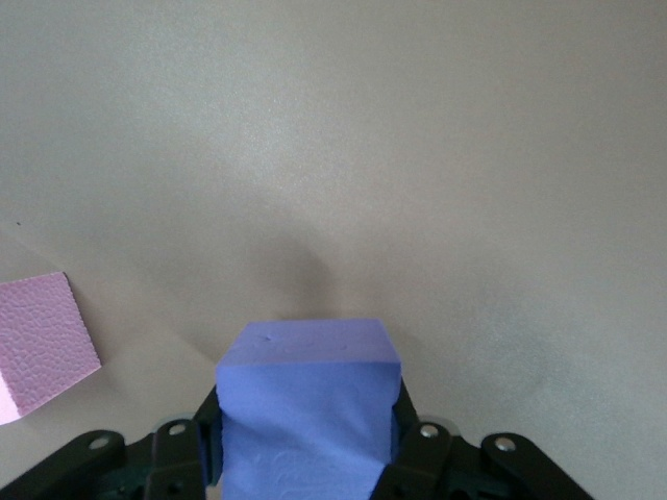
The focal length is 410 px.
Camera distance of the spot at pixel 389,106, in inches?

8 in.

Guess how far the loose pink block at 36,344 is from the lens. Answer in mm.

196 mm.

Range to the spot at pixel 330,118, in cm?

22 cm.

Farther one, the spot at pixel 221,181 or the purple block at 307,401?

The spot at pixel 221,181.

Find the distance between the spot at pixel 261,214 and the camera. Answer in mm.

223 mm.

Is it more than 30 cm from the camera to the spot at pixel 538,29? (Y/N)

N.

